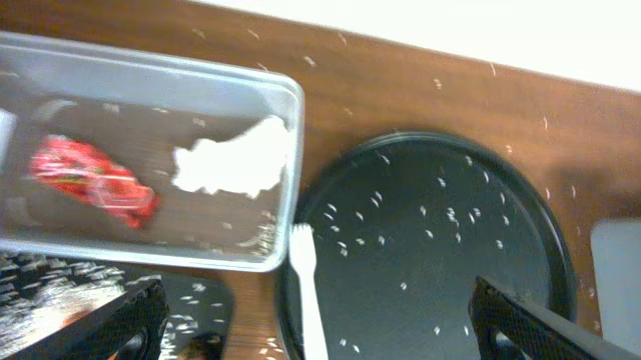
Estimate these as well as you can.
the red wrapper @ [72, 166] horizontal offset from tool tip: 27.7 cm to the left
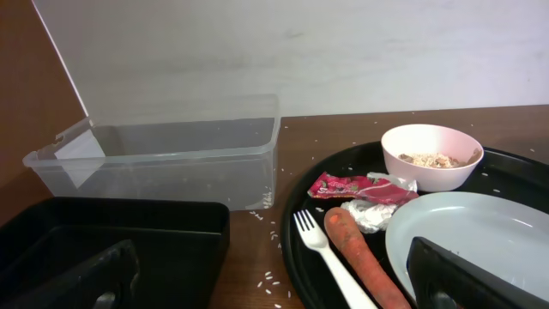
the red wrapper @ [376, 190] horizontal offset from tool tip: 12.3 cm to the right
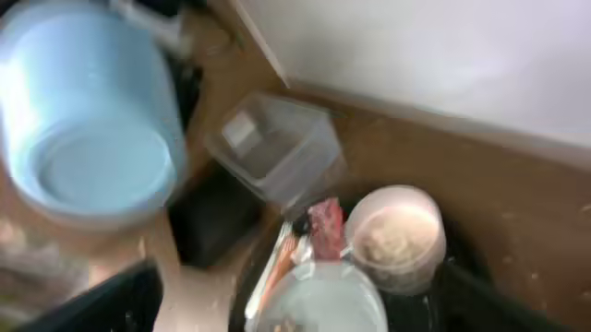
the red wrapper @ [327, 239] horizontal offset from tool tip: 5.3 cm to the right
